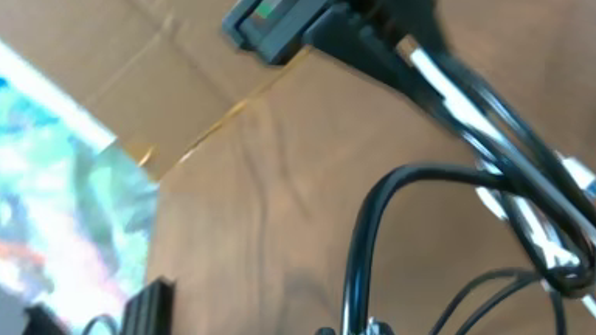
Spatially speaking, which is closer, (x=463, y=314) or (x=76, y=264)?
(x=463, y=314)

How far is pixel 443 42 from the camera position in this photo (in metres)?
0.192

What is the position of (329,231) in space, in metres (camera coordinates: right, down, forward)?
(0.032, 0.063, 0.486)

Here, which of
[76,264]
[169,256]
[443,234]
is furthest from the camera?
[76,264]

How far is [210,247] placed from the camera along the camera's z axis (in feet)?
2.071

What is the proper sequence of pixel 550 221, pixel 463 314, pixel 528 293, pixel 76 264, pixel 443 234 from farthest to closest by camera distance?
1. pixel 76 264
2. pixel 443 234
3. pixel 463 314
4. pixel 528 293
5. pixel 550 221

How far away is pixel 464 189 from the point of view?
1.310 feet

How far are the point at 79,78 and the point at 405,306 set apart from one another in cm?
70.9

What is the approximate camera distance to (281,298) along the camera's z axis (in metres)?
0.466

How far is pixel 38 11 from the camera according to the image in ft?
2.655

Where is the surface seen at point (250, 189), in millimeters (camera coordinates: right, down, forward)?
(-60, 30, 668)

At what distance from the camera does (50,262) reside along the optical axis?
1030 millimetres

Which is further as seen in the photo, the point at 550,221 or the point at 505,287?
the point at 505,287

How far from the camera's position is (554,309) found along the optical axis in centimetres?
28.0

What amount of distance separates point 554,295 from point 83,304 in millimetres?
1021

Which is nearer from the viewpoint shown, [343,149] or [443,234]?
[443,234]

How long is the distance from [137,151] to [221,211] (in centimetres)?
32.9

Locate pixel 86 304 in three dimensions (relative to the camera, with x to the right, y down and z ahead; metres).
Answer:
(-0.443, 0.290, 1.082)

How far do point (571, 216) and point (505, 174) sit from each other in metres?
0.029

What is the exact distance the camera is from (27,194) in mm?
960

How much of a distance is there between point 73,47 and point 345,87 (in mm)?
451

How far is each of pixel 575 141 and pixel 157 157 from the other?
74.9 centimetres

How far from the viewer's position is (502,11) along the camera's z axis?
550 mm
